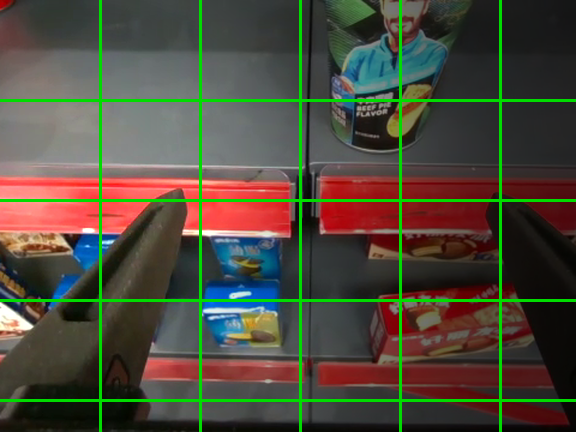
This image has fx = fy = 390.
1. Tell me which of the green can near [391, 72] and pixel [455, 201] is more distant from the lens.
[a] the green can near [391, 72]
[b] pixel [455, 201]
[b]
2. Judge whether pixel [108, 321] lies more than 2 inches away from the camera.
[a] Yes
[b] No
[a]
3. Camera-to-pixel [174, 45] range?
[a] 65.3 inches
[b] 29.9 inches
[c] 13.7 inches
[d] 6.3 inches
[c]
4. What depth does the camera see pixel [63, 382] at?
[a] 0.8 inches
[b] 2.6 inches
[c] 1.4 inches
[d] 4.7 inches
[b]
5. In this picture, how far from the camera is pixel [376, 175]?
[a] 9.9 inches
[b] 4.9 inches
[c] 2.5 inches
[a]
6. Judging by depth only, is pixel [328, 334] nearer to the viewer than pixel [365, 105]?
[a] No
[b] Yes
[a]
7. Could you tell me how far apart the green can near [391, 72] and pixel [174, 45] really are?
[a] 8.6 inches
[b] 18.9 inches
[a]
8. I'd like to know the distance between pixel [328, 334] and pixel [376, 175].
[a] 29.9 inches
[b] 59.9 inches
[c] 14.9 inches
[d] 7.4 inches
[c]
